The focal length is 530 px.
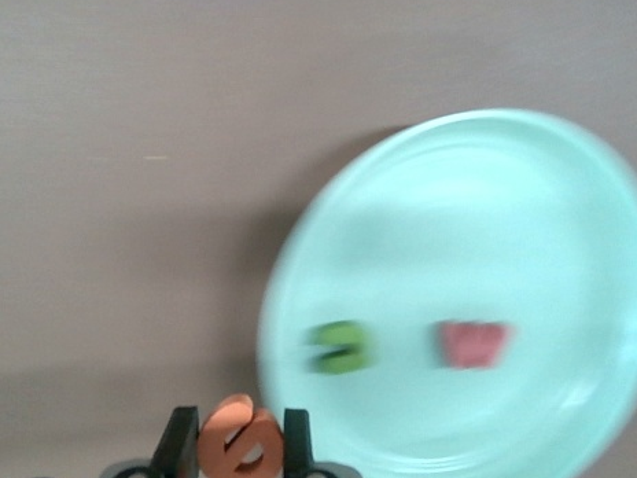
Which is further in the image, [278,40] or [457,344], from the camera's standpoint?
[457,344]

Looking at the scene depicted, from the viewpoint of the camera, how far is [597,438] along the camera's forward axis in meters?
0.280

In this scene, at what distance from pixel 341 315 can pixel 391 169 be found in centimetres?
7.1

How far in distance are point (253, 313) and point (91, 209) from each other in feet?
0.279

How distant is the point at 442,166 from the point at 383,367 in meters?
0.100

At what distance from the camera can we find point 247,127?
23.0 centimetres

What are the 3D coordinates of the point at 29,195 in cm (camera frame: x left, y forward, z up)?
(11.9, 21.1, 1.8)

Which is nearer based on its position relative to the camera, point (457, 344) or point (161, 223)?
point (161, 223)

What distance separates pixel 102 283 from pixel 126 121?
7.0 cm

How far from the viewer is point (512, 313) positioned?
27.7 cm

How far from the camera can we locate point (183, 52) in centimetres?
21.8

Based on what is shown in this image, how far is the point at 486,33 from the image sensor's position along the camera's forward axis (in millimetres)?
254

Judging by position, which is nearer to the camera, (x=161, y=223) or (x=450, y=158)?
(x=161, y=223)

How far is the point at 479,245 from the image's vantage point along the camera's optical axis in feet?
0.870

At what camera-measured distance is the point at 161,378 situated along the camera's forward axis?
23.7cm

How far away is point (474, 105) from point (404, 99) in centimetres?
3.6

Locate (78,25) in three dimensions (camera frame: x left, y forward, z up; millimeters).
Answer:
(96, 206, 86)

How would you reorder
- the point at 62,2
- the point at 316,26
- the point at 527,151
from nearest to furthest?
1. the point at 62,2
2. the point at 316,26
3. the point at 527,151

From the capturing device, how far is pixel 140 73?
0.215m

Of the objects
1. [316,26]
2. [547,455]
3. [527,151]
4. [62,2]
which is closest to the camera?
[62,2]

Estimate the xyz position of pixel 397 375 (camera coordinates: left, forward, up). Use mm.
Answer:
(-39, 265, -67)

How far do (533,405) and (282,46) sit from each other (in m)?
0.223

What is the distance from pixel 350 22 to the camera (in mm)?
235
